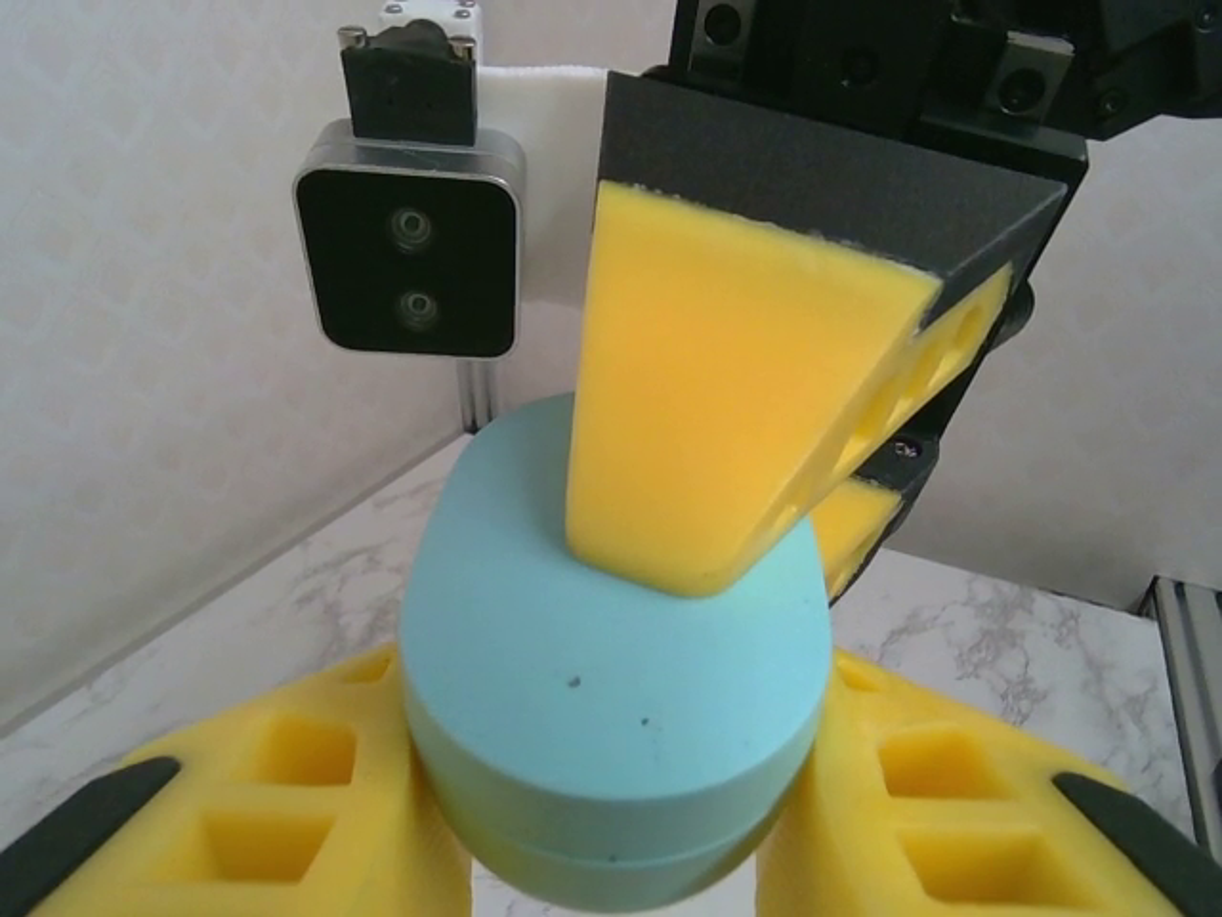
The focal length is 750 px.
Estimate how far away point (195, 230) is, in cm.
56.2
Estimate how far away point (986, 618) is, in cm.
60.9
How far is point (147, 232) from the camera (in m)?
0.530
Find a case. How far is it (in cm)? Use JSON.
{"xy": [611, 690], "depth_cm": 6.0}
